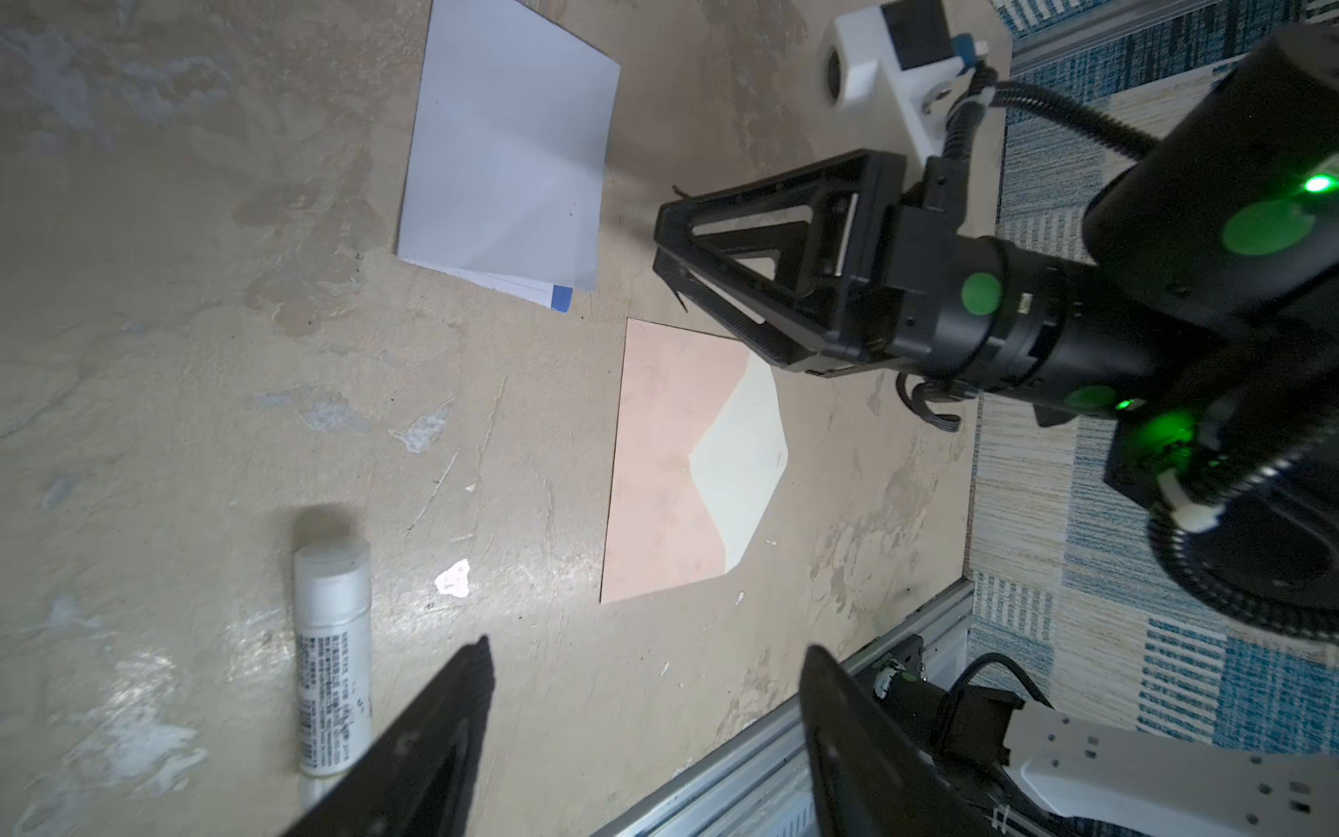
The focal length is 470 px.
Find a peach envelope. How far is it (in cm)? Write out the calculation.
Location: (663, 464)
Opposite edges: (689, 583), (712, 336)
Size in pixels = sqrt((712 - 689)**2 + (583 - 336)**2) = 248 px
Physical size ~ 16.1 cm
Depth = focal length * physical size / size in pixels = 470 * 16.1 / 248 = 30.5 cm
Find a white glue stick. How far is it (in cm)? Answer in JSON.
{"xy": [330, 637], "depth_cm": 17.6}
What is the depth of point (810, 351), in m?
0.187
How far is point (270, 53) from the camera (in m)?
0.170
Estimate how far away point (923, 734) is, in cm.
45.8
